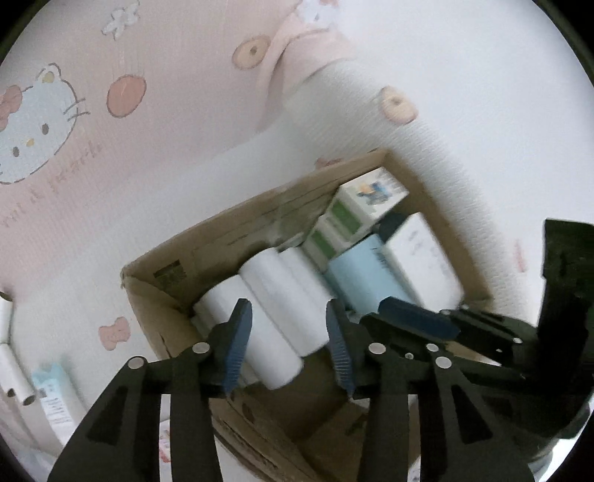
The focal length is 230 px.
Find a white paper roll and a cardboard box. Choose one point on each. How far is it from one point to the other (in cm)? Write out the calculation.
White paper roll: pixel (285, 301), depth ≈ 20.1 cm
Cardboard box: pixel (287, 422), depth ≈ 21.7 cm
Offset across the image ≈ 16.3 cm
Depth offset = 21.7 - 20.1 = 1.6 cm
Straight-line distance = √(offset across the image² + depth offset²) = √(16.3² + 1.6²) = 16.4 cm
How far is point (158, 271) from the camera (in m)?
0.140
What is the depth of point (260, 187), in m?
0.351
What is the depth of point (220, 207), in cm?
32.1
